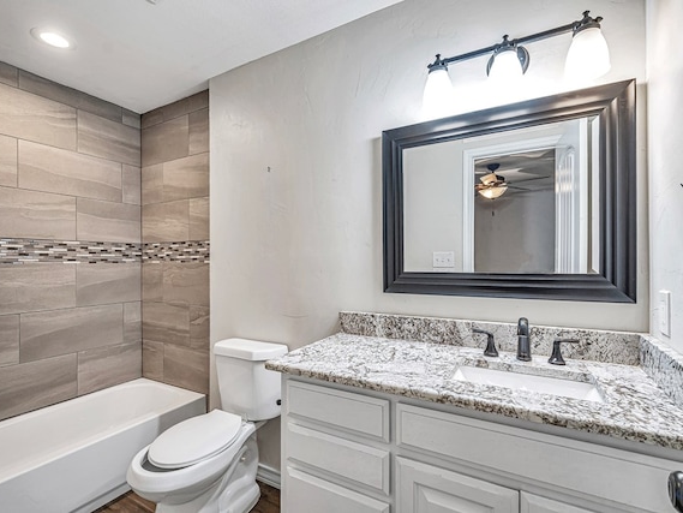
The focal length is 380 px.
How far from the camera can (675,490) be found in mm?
686

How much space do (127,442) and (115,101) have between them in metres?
2.20

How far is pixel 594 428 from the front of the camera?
0.90 metres

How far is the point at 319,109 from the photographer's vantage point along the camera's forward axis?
194 cm

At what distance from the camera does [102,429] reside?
242 cm

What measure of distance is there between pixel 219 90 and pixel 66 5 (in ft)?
2.62

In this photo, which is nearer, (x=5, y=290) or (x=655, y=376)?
(x=655, y=376)

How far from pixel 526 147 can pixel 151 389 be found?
2.70 m

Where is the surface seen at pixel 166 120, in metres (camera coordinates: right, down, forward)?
(-1.25, -0.97, 2.68)

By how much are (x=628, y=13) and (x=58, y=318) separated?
318cm

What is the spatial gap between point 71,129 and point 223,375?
1.87 metres

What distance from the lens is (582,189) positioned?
54.8 inches

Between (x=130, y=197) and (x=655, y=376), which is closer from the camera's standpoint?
(x=655, y=376)

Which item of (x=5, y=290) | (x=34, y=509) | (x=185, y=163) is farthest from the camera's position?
(x=185, y=163)

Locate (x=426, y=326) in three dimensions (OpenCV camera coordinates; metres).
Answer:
(0.36, 0.30, 1.63)

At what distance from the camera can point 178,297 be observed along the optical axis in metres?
2.60

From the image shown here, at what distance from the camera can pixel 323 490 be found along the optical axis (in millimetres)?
1283

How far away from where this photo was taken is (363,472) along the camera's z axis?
1207mm

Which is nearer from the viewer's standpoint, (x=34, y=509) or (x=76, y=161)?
(x=34, y=509)

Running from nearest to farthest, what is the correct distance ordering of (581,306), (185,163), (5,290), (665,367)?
1. (665,367)
2. (581,306)
3. (5,290)
4. (185,163)

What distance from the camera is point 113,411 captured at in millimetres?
2512

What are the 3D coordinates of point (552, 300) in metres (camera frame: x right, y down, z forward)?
(0.80, 0.17, 1.44)

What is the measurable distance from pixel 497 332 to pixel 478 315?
0.10 metres
